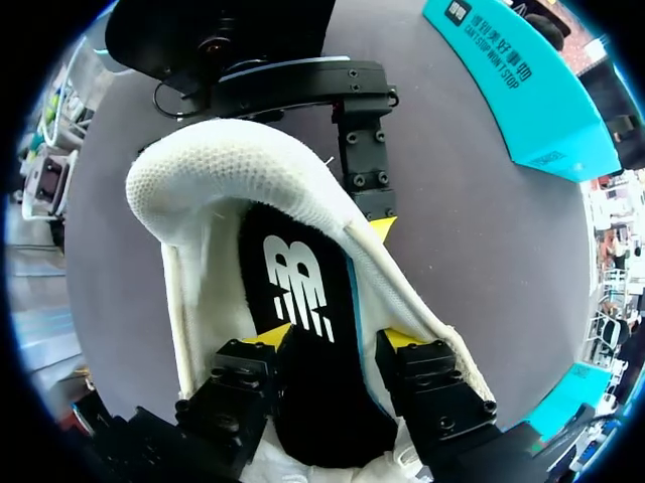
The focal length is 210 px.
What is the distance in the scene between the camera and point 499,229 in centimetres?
16.0

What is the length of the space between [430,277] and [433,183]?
0.08m

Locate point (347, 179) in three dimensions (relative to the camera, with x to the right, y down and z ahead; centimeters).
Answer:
(0.5, -3.1, 9.4)

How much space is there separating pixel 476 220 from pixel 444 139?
0.264 feet

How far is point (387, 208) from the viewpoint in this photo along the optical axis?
9.6 centimetres

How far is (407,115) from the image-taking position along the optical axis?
158mm

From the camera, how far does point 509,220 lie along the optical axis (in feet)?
0.54

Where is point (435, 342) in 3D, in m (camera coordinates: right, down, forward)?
(0.043, 0.041, 0.078)

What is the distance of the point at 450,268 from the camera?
152mm

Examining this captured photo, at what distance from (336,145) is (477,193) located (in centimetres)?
13.3

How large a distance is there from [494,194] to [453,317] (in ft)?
0.41

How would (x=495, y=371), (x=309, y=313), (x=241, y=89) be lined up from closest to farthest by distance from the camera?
(x=241, y=89) < (x=309, y=313) < (x=495, y=371)

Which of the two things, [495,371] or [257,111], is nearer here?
[257,111]

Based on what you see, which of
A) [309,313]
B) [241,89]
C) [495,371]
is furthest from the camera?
[495,371]

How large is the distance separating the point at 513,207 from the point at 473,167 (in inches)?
2.65

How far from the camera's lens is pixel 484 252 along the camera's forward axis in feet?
0.52

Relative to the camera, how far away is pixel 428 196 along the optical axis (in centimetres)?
15.4

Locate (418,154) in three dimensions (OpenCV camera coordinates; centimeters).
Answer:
(6.8, -7.8, 15.6)

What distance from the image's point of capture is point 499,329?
0.15 metres

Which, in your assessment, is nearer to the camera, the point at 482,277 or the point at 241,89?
the point at 241,89

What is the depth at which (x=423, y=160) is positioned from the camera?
15.6cm

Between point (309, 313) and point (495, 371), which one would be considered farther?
point (495, 371)

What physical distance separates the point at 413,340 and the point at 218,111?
13.3 centimetres
